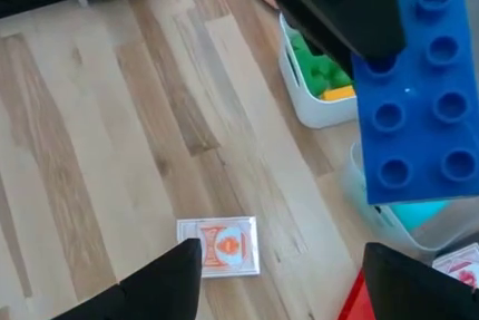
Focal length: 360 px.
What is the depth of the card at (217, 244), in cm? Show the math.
Actual size ≈ 6.8 cm
Opposite edges: (216, 217), (219, 277)
Apparent size = √((219 - 216)² + (277 - 217)²) = 60 px
Depth = focal length · actual size / apparent size = 360 · 6.8 / 60 = 40.8 cm
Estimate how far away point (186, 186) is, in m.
0.446
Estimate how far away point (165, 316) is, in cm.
7.3
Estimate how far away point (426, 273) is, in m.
0.082
